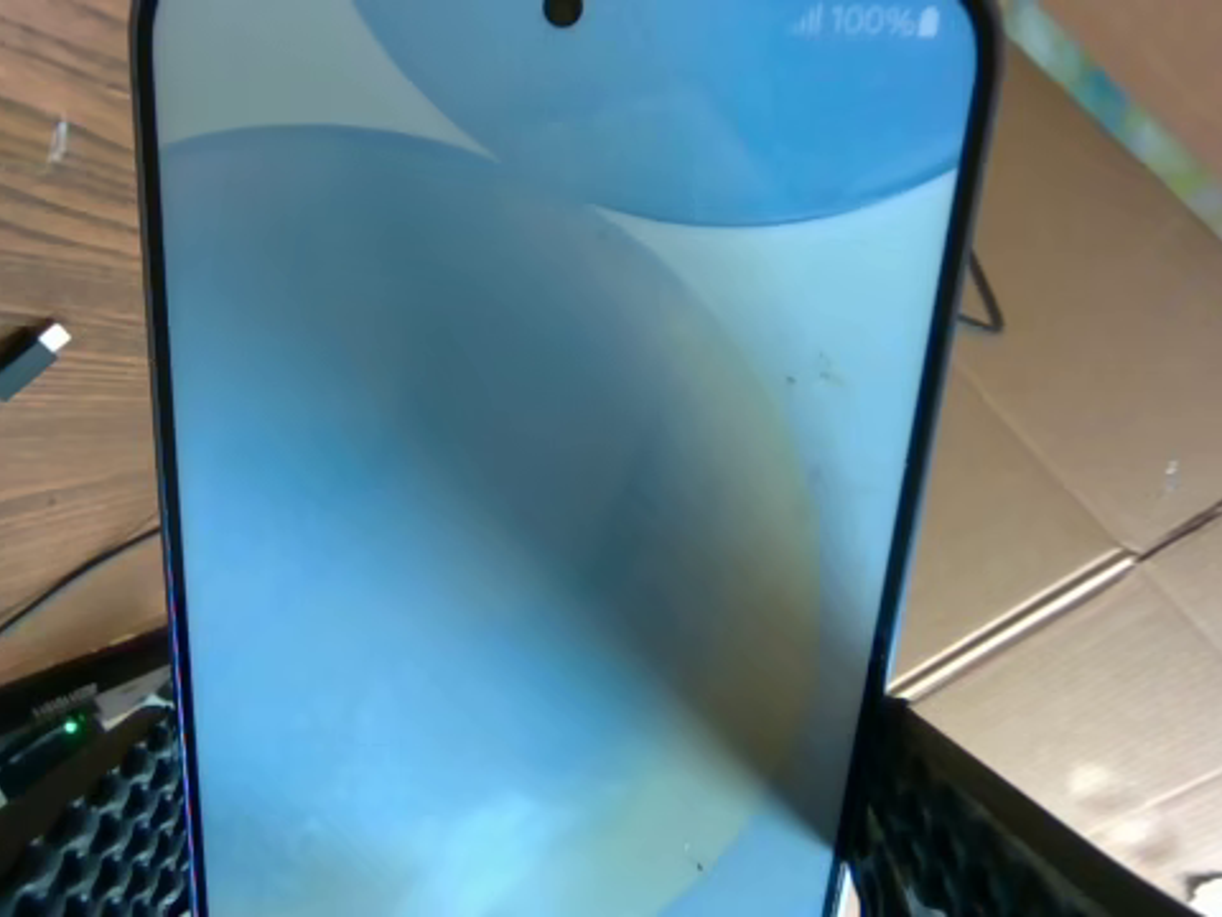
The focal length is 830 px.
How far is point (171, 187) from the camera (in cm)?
7.4
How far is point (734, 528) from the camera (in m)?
0.08
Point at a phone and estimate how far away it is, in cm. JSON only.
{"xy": [558, 230], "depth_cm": 7.5}
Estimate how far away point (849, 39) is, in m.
0.07
